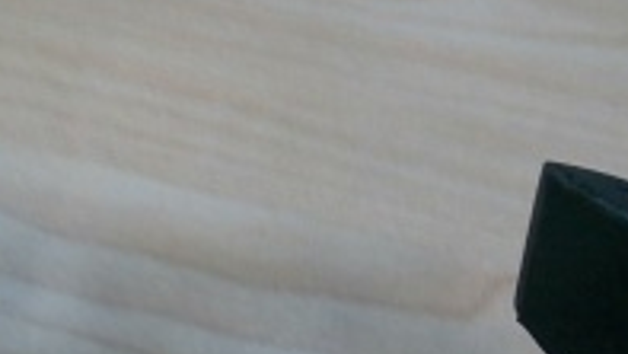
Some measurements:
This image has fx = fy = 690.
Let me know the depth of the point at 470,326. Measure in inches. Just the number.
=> 5.8
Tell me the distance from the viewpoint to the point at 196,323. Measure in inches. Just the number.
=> 5.2
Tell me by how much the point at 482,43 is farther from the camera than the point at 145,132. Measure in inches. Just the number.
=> 2.0
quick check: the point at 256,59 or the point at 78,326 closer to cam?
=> point at 78,326
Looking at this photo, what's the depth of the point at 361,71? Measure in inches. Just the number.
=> 7.2
